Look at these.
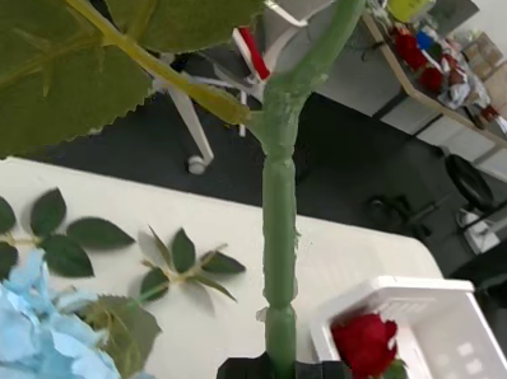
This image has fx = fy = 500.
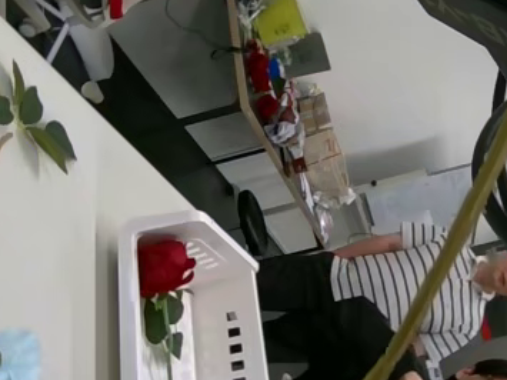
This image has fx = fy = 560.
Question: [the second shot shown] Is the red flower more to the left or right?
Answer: left

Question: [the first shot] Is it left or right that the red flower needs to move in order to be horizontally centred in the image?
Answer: left

